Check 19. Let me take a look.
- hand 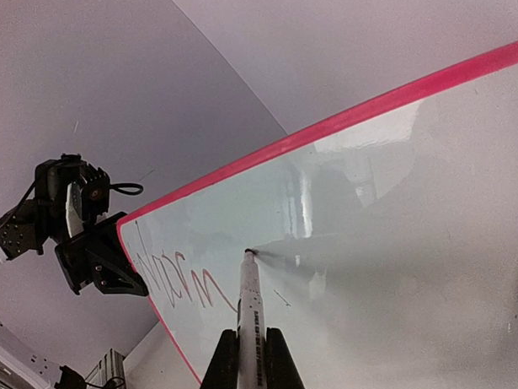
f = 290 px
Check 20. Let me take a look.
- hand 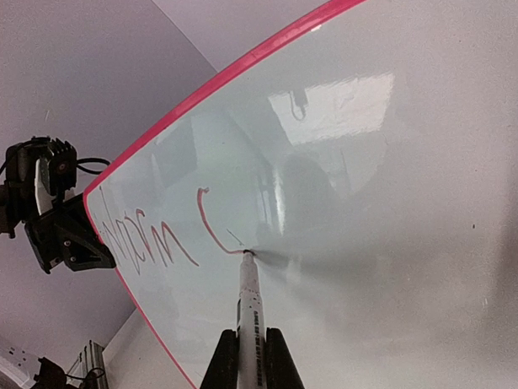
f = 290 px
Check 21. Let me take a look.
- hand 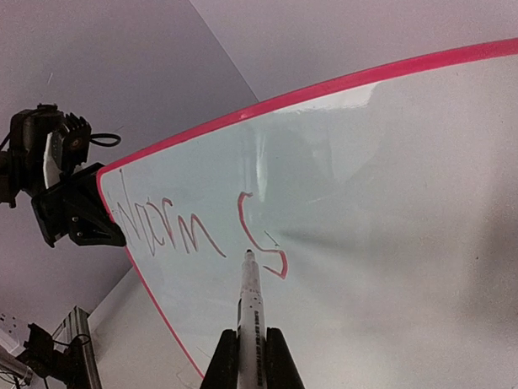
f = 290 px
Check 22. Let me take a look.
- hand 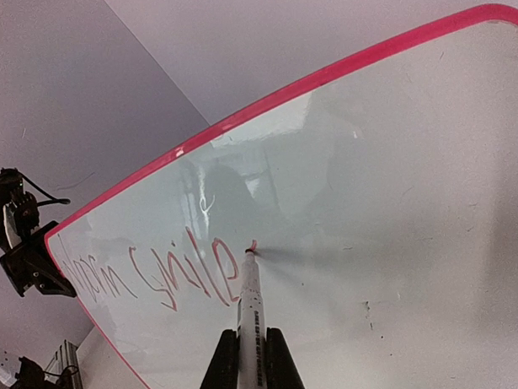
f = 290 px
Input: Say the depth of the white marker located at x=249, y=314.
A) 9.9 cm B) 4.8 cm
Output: A) 9.9 cm
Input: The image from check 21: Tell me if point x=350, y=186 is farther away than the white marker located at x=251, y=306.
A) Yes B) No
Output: A) Yes
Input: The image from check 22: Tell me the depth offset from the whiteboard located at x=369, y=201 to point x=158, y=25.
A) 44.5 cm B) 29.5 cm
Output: A) 44.5 cm
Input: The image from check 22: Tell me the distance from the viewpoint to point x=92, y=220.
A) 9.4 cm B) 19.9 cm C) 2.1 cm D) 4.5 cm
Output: B) 19.9 cm
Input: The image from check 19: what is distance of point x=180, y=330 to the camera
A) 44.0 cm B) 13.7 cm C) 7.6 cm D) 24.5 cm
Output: D) 24.5 cm
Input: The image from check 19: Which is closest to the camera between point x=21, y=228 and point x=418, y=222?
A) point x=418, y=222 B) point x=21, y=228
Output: A) point x=418, y=222
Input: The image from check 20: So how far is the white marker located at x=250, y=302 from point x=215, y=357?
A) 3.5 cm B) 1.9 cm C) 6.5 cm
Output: A) 3.5 cm
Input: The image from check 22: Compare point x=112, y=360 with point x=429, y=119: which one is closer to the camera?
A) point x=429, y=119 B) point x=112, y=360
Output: A) point x=429, y=119
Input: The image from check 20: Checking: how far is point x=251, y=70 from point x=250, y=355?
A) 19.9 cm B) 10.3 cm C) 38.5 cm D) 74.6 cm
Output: B) 10.3 cm
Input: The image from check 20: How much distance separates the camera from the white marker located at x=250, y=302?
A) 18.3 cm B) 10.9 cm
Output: B) 10.9 cm
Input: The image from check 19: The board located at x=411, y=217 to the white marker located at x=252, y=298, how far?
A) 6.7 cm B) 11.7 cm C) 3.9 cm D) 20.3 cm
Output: A) 6.7 cm
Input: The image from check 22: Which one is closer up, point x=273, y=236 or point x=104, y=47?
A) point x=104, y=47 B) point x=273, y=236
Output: B) point x=273, y=236
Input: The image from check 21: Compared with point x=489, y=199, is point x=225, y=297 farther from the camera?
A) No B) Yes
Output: B) Yes
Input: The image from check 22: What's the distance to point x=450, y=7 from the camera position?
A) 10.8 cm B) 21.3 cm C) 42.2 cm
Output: B) 21.3 cm
